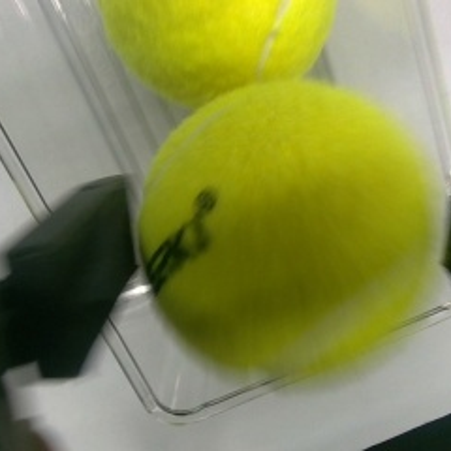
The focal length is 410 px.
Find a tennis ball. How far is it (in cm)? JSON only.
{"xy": [202, 47], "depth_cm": 9.2}
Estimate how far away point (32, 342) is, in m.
0.069
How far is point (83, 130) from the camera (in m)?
0.156
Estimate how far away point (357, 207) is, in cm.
6.8
